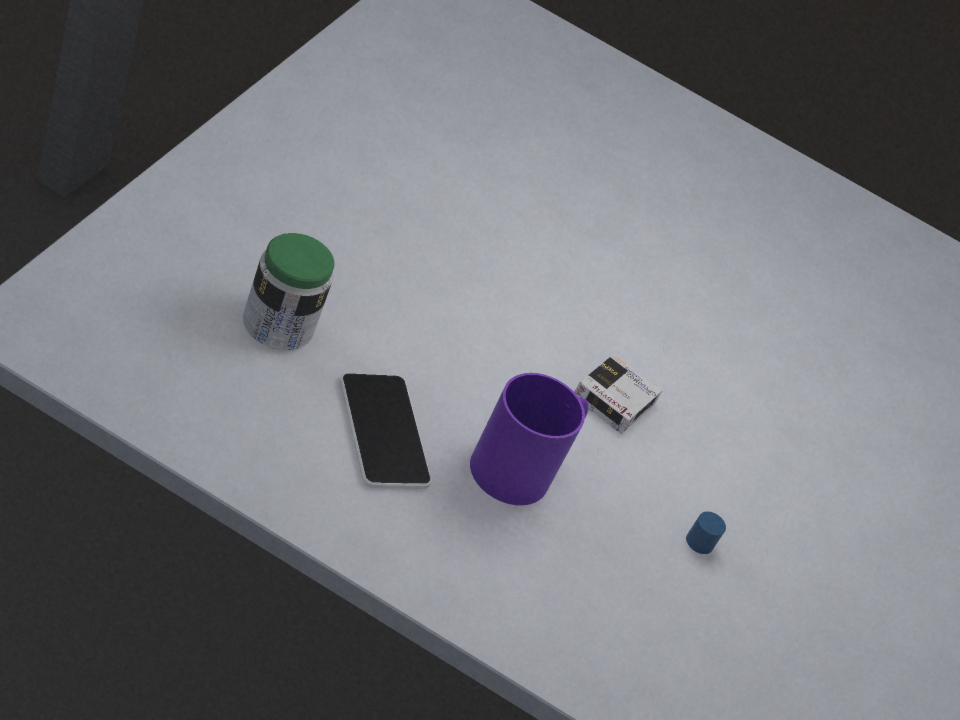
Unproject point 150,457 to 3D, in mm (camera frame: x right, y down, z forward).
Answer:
(-327, 97, 1651)

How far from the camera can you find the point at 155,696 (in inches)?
99.37

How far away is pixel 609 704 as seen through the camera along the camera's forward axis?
1618 millimetres

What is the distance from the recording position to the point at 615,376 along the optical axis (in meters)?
1.92

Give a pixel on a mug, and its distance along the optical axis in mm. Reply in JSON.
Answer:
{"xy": [521, 451], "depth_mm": 1706}

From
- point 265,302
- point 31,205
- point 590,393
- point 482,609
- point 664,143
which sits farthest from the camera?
point 31,205

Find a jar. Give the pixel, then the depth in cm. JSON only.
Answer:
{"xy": [289, 291], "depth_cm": 174.4}

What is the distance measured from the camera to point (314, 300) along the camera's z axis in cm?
176.2

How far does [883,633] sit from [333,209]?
2.637 ft

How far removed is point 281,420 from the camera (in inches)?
68.48

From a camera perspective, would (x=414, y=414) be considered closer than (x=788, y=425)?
Yes

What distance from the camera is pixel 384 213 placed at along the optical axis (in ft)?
6.65

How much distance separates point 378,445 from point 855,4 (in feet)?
11.47

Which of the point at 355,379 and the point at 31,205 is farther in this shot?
the point at 31,205

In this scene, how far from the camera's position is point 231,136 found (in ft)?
6.68

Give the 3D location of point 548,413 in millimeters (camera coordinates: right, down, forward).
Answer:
(73, 57, 1779)

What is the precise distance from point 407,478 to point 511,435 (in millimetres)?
120

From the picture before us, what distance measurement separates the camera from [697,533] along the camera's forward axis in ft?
5.86

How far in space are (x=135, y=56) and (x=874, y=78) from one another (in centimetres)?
207.4
